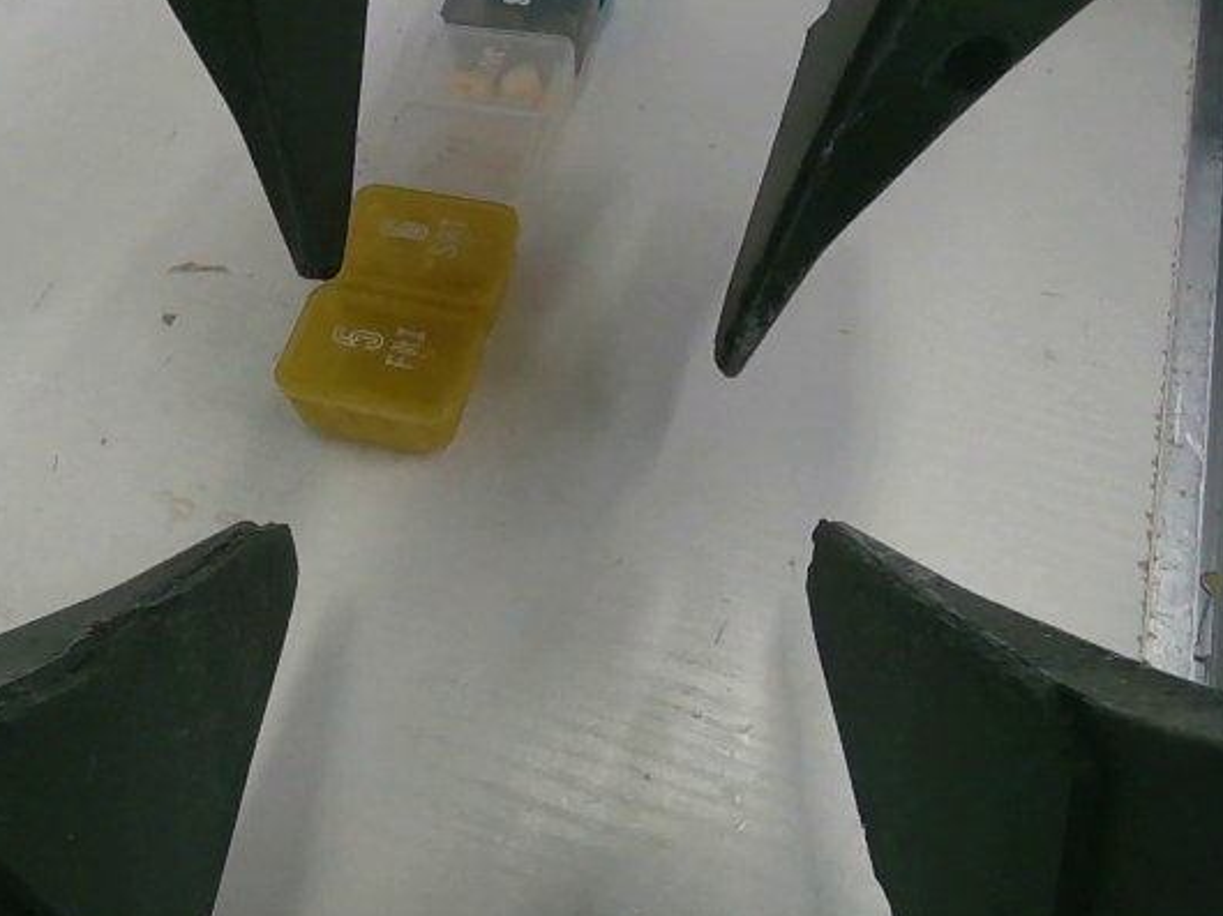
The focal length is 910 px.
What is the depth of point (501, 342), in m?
0.219
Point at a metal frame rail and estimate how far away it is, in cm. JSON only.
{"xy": [1214, 335], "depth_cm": 20.8}
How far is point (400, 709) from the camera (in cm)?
18.1
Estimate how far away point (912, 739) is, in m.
0.105
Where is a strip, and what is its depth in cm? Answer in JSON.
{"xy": [398, 324], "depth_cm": 19.5}
